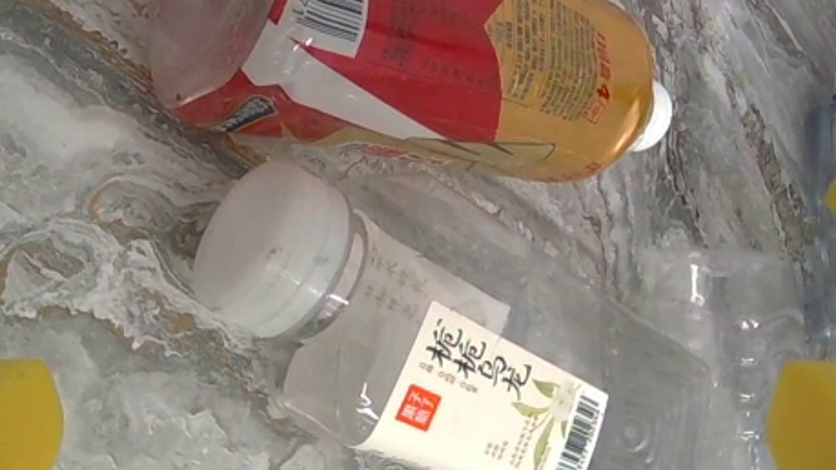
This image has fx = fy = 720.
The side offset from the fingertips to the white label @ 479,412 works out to 1.8 cm to the right.
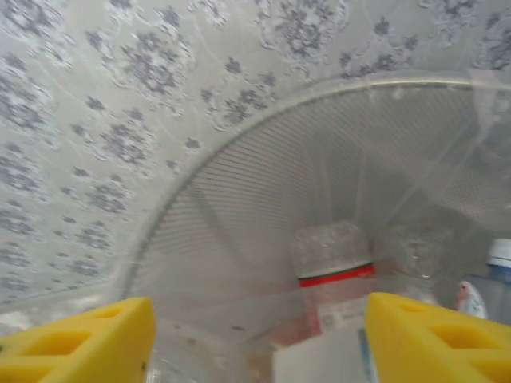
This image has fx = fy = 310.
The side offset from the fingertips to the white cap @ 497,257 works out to 15.6 cm to the right.
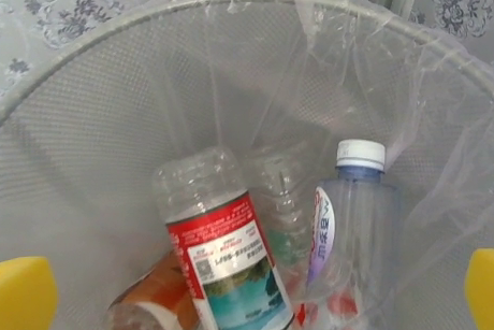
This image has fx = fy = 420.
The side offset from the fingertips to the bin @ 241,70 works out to 1.0 cm to the left.
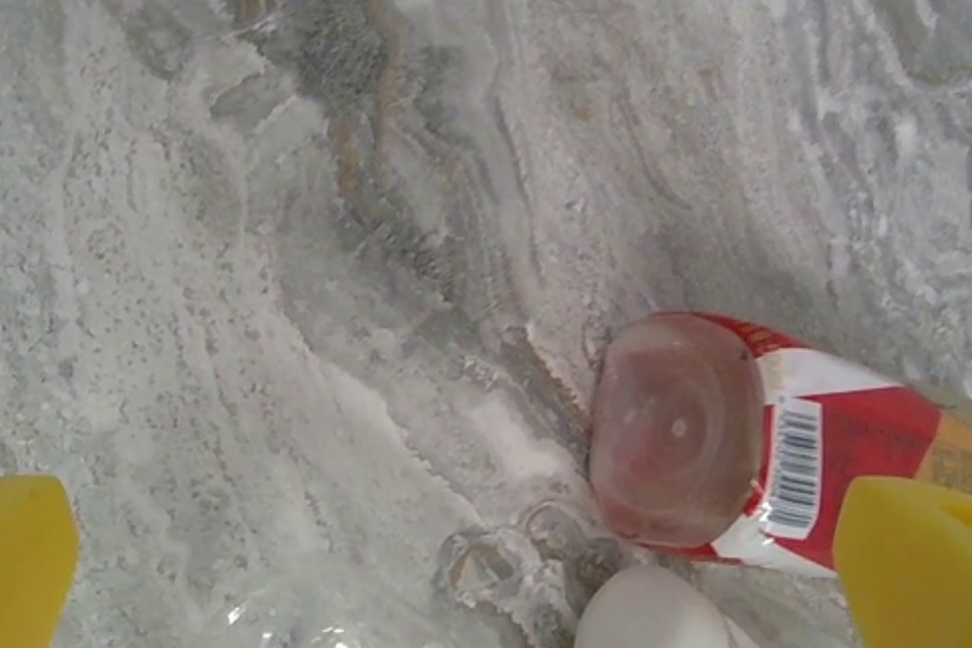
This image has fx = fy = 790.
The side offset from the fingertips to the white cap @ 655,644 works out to 5.3 cm to the right.
